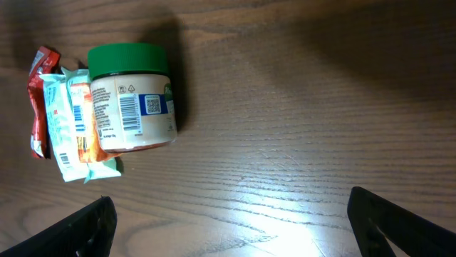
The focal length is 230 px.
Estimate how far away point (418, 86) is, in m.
0.160
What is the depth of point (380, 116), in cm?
17.0
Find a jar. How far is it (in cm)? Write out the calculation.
Pixel: (130, 86)
Edge pixels: (123, 43), (140, 149)
Size in the image = √((140 - 123)² + (149 - 43)²) = 107 px
True size ≈ 8.4 cm
Distance from the camera = focal length × true size / size in the image = 230 × 8.4 / 107 = 18.1 cm
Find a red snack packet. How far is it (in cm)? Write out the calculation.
Pixel: (46, 57)
Edge pixels: (34, 157), (45, 48)
Size in the image = √((45 - 34)² + (157 - 48)²) = 110 px
True size ≈ 14.3 cm
Distance from the camera = focal length × true size / size in the image = 230 × 14.3 / 110 = 29.9 cm
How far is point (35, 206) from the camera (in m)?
0.341
